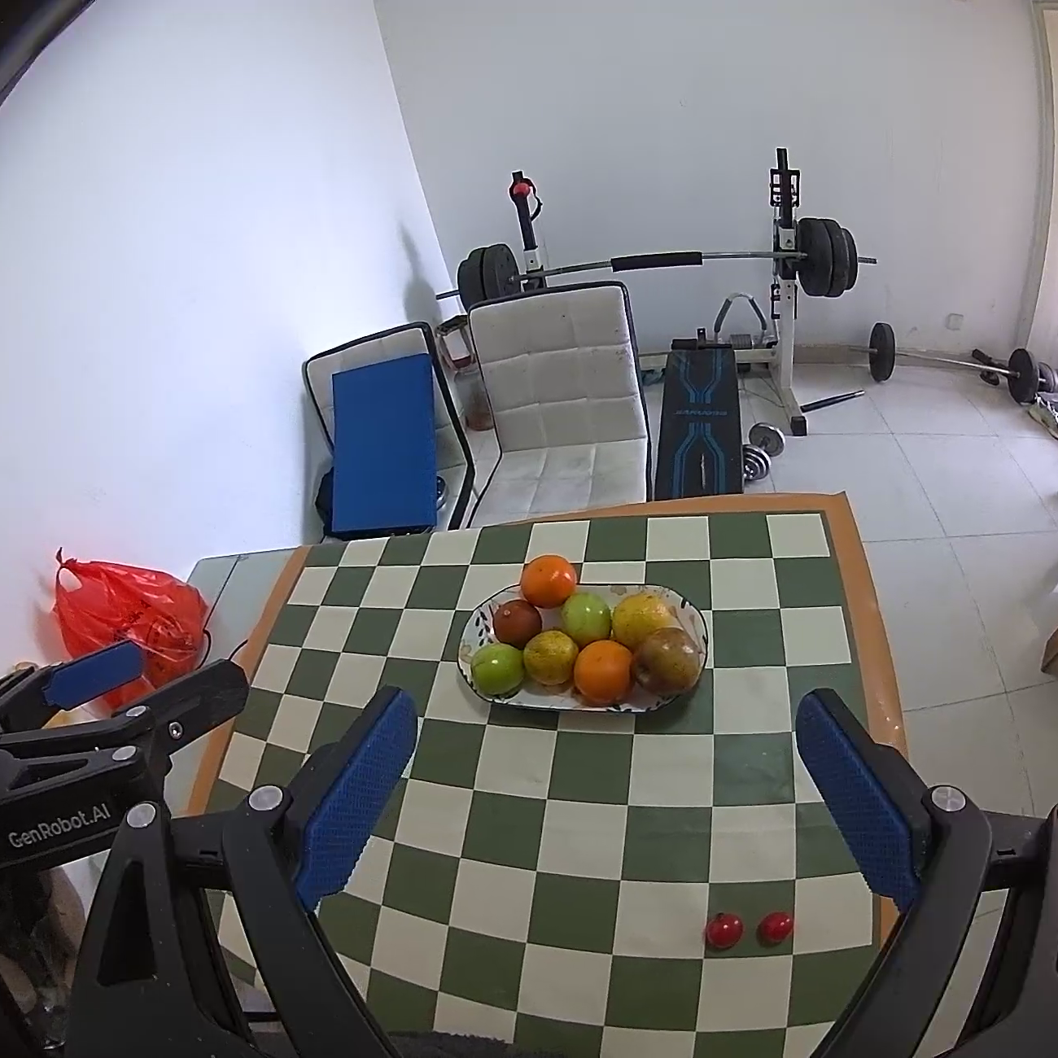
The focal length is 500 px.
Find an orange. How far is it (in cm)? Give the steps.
Location: (547, 582)
Opposite edges: (528, 601), (566, 560)
Apparent span = √((566 - 528)² + (601 - 560)²) = 56 px
True span ≈ 6.2 cm
Depth = focal length × true span / apparent span = 500 × 6.2 / 56 = 55.4 cm
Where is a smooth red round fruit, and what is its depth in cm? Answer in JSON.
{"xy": [723, 931], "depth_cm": 32.8}
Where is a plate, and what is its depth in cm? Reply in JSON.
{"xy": [478, 630], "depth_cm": 58.0}
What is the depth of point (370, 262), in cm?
144.0
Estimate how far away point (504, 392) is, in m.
1.247
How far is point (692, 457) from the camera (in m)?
1.674
